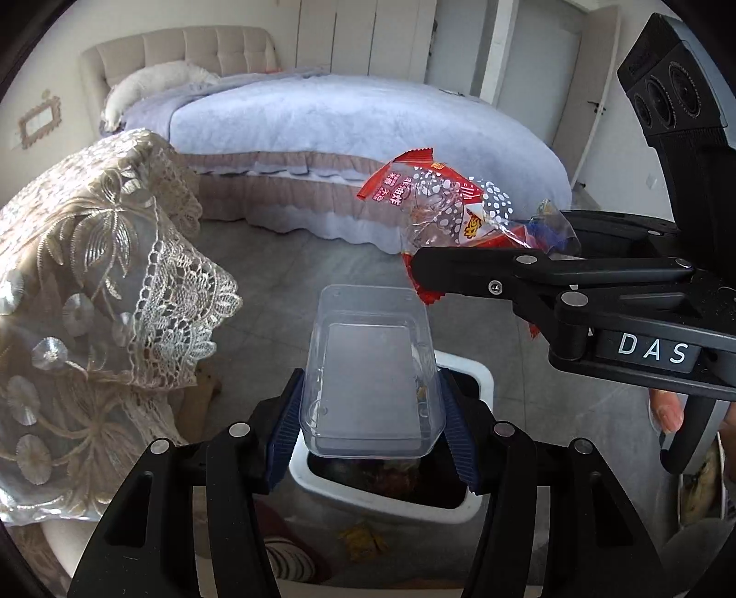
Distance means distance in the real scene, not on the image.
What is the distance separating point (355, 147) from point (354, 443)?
74.5 centimetres

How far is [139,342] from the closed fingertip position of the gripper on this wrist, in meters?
0.159

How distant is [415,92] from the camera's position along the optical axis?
90.2 centimetres

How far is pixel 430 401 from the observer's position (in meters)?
0.106

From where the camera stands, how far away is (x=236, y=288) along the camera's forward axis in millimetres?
226

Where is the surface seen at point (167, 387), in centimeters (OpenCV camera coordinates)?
(-16.6, 6.4, 18.3)

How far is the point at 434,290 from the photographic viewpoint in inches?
4.19

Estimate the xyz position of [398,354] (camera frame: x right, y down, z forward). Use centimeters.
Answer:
(1.2, 2.0, 12.1)

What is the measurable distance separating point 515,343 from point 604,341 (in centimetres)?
79.3

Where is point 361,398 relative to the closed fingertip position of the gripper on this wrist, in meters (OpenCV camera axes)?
(-0.003, 0.000, -0.024)

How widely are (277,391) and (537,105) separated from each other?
3.795 metres

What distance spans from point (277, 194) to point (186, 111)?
501 millimetres

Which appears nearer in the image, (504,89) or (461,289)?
(461,289)

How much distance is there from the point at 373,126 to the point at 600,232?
2.236 ft

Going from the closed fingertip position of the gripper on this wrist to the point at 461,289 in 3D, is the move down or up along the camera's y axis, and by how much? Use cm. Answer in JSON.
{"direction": "up", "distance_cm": 4.1}

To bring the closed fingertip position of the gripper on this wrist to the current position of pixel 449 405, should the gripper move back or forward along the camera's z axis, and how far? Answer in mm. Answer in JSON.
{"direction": "back", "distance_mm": 31}

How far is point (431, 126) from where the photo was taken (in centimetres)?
58.0

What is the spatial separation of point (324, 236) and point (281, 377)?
515mm

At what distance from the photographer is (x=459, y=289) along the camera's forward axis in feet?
0.315

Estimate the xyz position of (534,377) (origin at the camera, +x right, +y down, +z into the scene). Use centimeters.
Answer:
(44.9, 18.8, 66.3)

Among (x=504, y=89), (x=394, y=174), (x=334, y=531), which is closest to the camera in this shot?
(x=394, y=174)

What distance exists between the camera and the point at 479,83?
253.6cm

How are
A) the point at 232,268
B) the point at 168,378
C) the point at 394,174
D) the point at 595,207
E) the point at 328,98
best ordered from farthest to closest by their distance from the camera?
the point at 595,207
the point at 232,268
the point at 328,98
the point at 168,378
the point at 394,174

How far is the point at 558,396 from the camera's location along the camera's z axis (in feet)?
2.055

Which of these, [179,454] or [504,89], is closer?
[179,454]

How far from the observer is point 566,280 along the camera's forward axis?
0.202ft

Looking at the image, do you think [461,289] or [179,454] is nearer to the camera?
[179,454]
